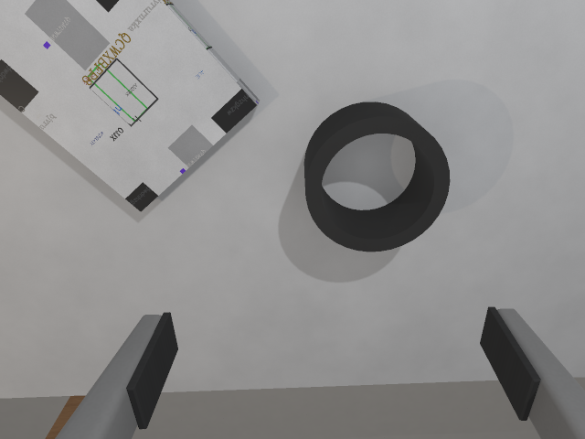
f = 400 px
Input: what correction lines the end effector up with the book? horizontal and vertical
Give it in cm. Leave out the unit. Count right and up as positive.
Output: [-14.0, +6.0]
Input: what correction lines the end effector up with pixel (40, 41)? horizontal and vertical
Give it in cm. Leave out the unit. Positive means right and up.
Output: [-17.2, +8.4]
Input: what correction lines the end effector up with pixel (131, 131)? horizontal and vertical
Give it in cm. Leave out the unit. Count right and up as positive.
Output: [-12.9, +2.7]
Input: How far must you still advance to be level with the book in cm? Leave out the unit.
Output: 16.7
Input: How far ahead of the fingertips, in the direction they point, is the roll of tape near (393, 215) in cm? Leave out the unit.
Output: 16.7
